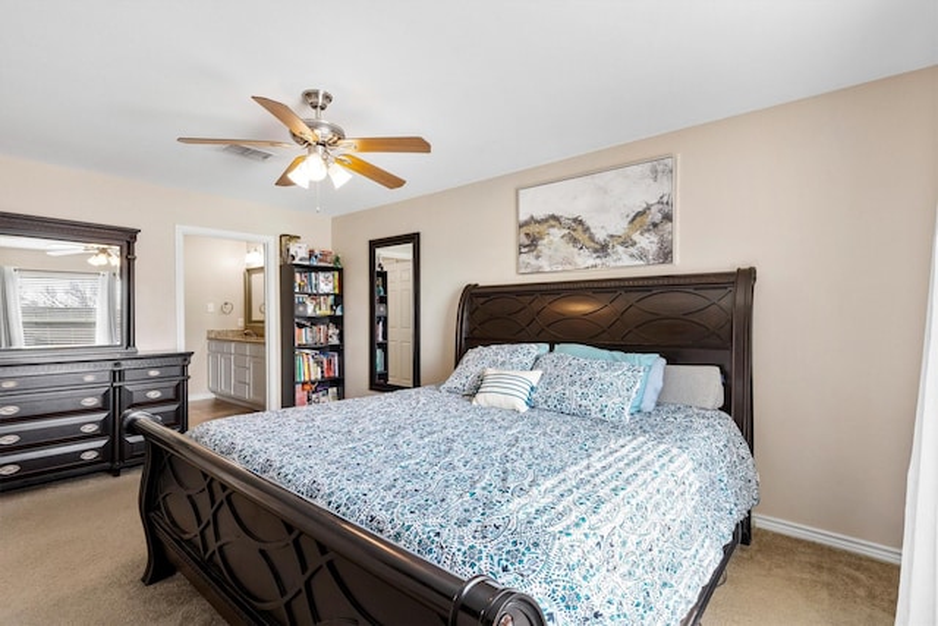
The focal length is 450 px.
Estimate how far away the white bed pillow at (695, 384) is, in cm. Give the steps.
Edge pixels: (658, 397), (724, 397)
Physical size ≈ 37.8 cm
Size in pixels = 724 - 658 = 66 px
Distance = focal length · physical size / size in pixels = 450 · 37.8 / 66 = 257.7 cm
